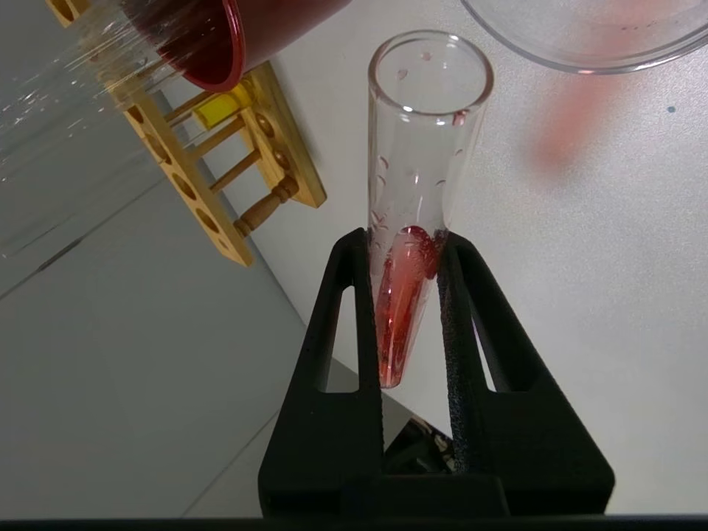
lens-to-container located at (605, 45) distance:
12.6 cm.
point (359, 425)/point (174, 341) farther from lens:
Point (174, 341).
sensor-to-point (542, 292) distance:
27.6 cm.
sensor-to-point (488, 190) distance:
24.8 cm.
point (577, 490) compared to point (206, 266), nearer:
Point (577, 490).
